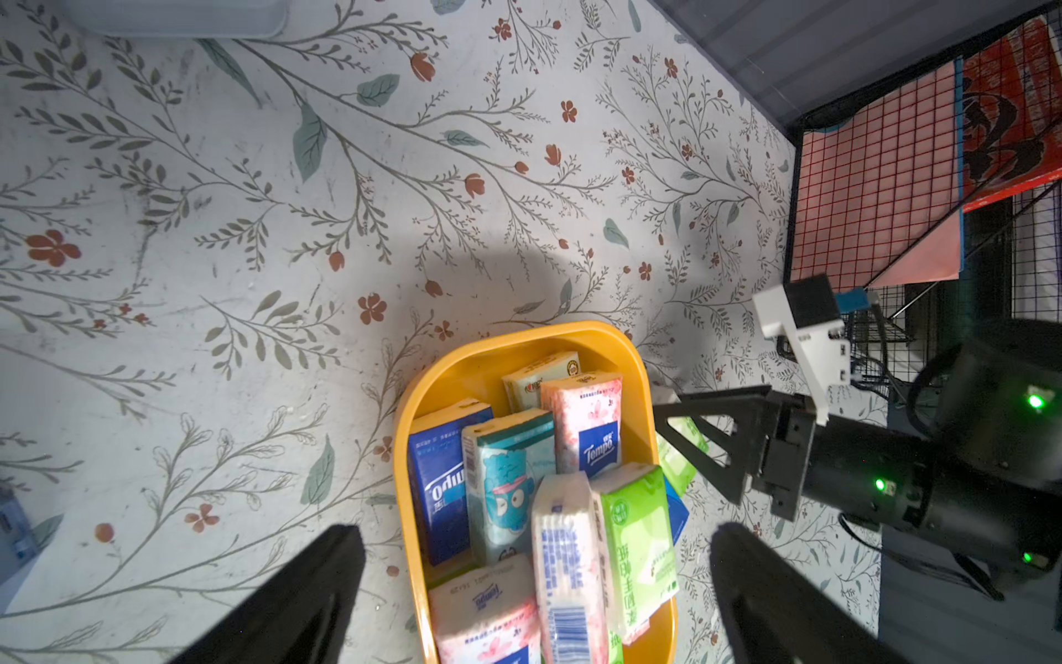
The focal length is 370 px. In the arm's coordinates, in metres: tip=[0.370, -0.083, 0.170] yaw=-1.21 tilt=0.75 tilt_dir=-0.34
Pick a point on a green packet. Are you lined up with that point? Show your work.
Green packet: pixel (632, 522)
Spot straight below the gripper: (416, 452)
Error right in the picture ≈ 0.104 m
Error up in the picture ≈ -0.038 m
Picture right, in the arm's axes = (cos(yaw), sin(yaw)) = (cos(-1.21), sin(-1.21)) = (0.353, -0.936)
Picture up, in the arm's axes = (-sin(yaw), cos(yaw)) = (0.936, 0.353)
Move = error right · picture right + error up · picture up = 0.104 · (0.353, -0.936) + (-0.038) · (0.936, 0.353) = (0.001, -0.111) m
Goal = tip + move = (0.370, -0.083) + (0.001, -0.111) = (0.371, -0.194) m
Length of the move = √(0.001² + (-0.111)²) = 0.111 m
Lined up (within 0.02 m)? 0.111 ≥ 0.02, so no
